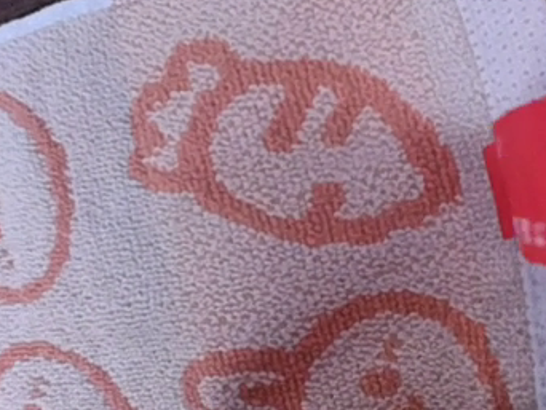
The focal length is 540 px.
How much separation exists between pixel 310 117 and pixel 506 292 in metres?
0.051

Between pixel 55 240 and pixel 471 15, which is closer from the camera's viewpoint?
pixel 471 15

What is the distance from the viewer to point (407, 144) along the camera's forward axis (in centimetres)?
10.0

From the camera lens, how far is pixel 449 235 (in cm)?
9.8

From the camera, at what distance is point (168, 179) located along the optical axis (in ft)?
0.360

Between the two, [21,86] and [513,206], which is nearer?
[513,206]

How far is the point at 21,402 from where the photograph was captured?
11.8cm

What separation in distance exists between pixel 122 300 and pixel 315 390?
0.044 metres

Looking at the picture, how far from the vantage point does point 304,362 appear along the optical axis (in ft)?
0.343

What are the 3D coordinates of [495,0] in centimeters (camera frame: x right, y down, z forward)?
(4.1, -3.8, 9.0)

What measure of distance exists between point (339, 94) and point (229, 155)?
0.025m

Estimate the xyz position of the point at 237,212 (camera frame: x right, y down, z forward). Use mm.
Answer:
(-7, 2, 107)

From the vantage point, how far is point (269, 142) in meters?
0.105

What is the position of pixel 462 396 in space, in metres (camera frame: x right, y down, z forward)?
(0.037, 0.038, 0.098)

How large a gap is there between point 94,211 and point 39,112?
27mm

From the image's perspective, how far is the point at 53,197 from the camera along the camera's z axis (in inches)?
4.52

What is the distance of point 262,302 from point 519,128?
0.058 meters

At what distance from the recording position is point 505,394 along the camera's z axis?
0.097m

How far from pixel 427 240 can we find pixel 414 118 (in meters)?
0.023

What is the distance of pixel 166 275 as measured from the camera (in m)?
0.110

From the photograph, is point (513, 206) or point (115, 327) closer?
point (513, 206)
